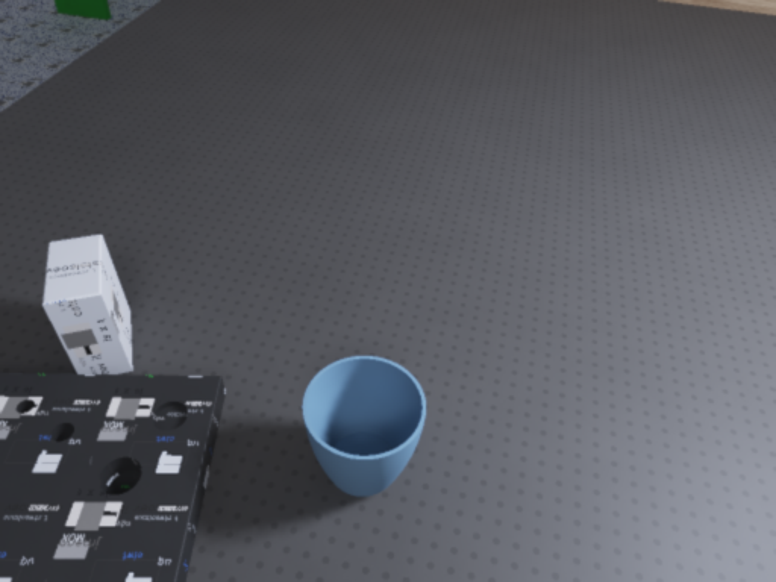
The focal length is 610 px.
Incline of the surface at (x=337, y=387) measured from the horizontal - 83 deg
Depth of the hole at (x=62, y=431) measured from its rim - 0.6 centimetres
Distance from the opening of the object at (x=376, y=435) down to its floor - 4.5 centimetres
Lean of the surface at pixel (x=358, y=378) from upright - 6 deg
